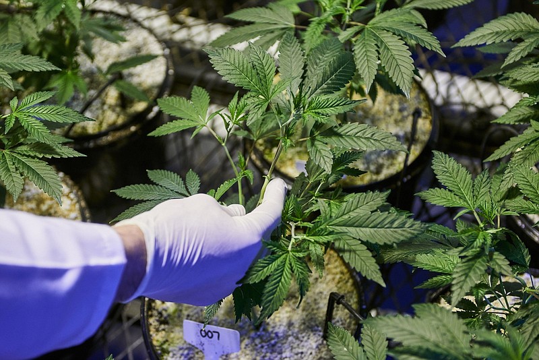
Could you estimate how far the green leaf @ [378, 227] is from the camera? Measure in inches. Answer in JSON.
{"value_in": 26.6}
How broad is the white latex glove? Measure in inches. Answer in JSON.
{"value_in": 3.7}
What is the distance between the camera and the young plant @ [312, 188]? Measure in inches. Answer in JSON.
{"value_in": 31.1}
